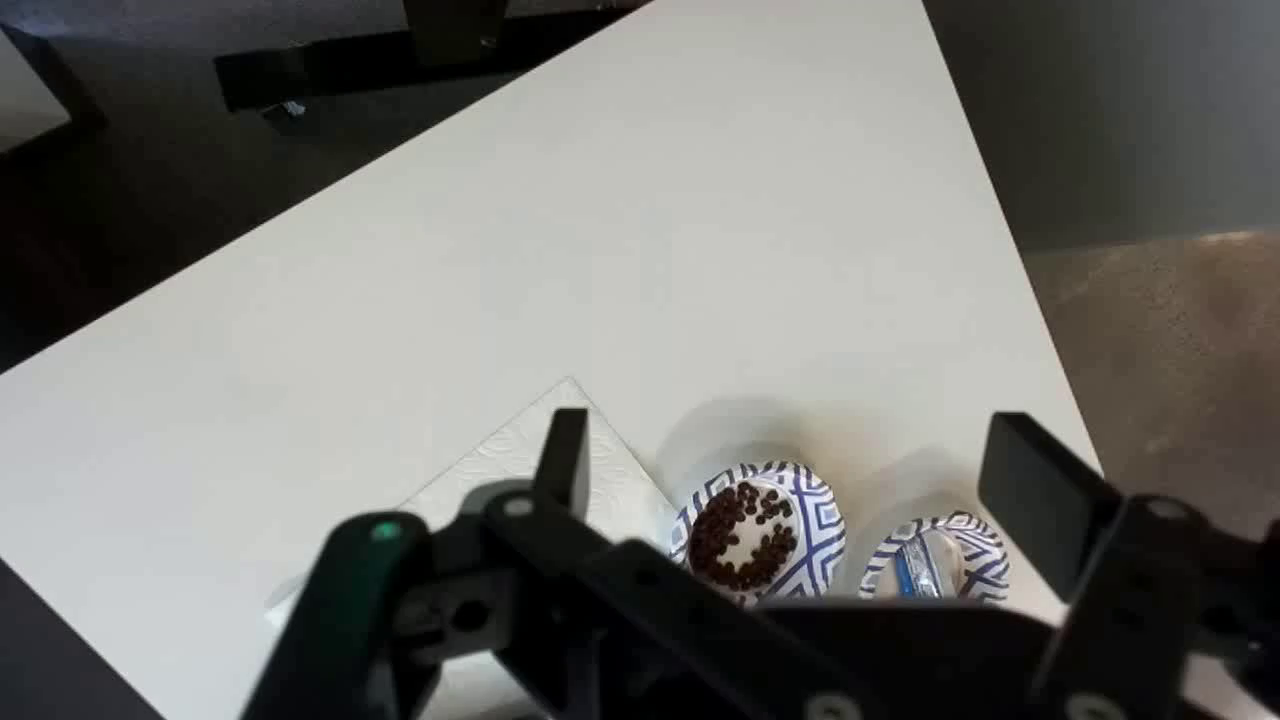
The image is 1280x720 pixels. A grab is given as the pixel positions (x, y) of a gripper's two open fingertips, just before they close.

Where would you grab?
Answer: [[743, 495], [788, 435]]

